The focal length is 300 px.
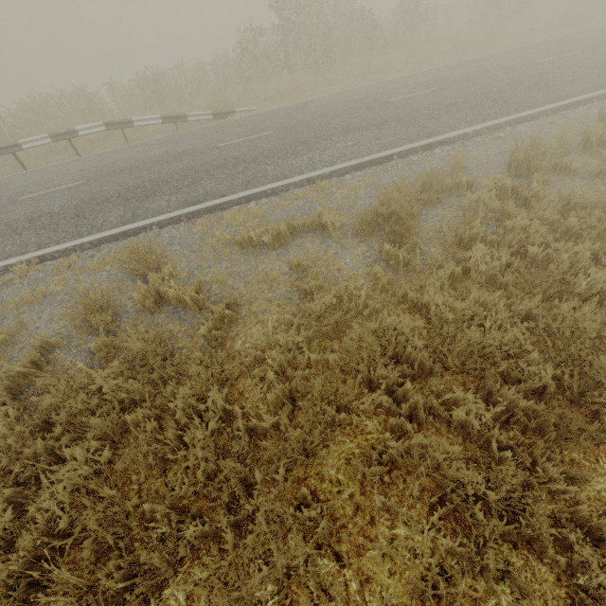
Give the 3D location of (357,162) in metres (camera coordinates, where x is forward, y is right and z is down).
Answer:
(7.27, 1.31, -3.37)

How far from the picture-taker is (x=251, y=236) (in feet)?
18.1

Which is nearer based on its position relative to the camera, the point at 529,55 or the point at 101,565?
the point at 101,565

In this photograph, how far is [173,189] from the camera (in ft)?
24.8

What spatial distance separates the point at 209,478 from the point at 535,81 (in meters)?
13.3

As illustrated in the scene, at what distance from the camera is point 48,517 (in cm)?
282

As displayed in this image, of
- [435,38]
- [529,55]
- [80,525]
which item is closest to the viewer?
[80,525]

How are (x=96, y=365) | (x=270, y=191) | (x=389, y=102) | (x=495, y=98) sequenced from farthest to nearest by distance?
(x=389, y=102)
(x=495, y=98)
(x=270, y=191)
(x=96, y=365)

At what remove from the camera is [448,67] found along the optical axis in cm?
1255

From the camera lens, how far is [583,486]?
259 centimetres

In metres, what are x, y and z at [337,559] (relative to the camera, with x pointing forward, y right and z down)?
(2.50, 0.28, 2.11)

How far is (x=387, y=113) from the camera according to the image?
30.2ft

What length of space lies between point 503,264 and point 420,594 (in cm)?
386

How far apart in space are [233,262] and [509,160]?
5856 millimetres

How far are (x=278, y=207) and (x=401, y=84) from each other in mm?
9037

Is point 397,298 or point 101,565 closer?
point 101,565

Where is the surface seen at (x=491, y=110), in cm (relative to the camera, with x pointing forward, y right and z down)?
(826, 515, -525)

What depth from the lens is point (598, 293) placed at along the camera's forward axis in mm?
3727

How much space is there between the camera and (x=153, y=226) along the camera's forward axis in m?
6.62

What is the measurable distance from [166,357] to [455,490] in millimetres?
3685

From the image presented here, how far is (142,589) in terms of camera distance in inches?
93.0

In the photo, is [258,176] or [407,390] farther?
[258,176]

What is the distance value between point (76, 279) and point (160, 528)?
482cm
